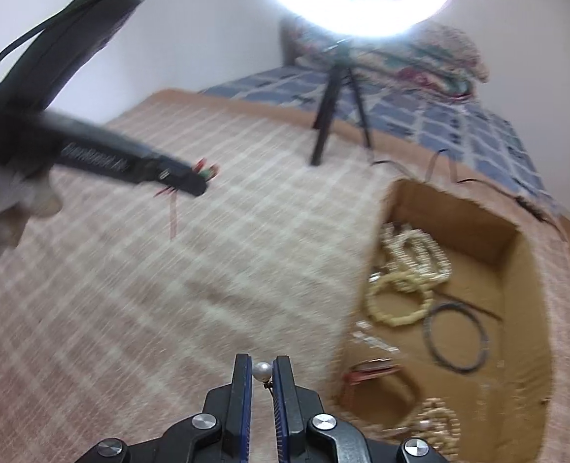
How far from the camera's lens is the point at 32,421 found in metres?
0.14

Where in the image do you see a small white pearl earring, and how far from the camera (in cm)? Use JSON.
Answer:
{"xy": [262, 373], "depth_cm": 11.4}

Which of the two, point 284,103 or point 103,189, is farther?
point 284,103

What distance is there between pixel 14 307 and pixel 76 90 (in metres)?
0.49

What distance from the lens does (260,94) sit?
770 mm

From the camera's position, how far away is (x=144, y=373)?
0.636 ft

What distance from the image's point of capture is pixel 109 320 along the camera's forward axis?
0.23m

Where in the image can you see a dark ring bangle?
(458, 337)

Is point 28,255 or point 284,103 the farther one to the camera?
point 284,103

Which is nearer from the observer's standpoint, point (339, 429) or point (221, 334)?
point (339, 429)

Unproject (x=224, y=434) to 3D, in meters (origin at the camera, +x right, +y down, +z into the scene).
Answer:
(-0.015, 0.053, 0.065)

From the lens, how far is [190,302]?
24.6cm

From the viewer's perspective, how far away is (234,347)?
21.8 centimetres

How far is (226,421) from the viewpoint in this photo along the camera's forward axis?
7.0cm

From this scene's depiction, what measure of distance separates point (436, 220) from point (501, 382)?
7.29 inches

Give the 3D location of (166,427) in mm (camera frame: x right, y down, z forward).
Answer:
(-81, 133, 165)

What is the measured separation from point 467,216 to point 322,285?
0.19 metres

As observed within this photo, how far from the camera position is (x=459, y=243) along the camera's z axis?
0.31 m

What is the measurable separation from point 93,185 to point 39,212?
29.1cm
